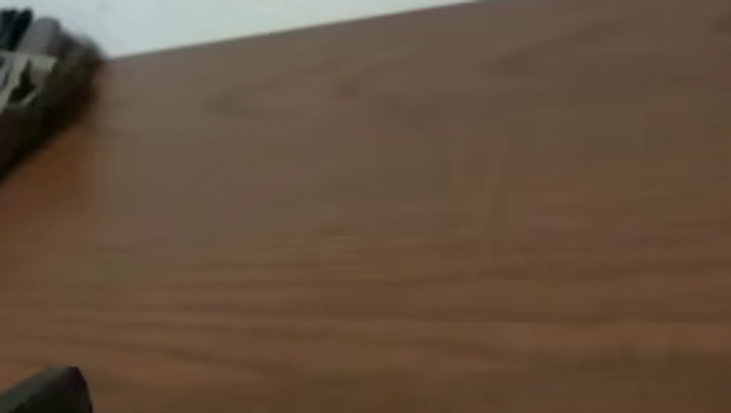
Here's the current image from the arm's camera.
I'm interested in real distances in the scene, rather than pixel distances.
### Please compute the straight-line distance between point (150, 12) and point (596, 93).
37.5 centimetres

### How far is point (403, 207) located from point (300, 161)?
9.2 centimetres

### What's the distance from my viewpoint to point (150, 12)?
69.5 centimetres

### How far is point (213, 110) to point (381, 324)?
27.8 centimetres

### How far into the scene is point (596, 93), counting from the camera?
47.1 centimetres

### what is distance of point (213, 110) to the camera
60.8 centimetres

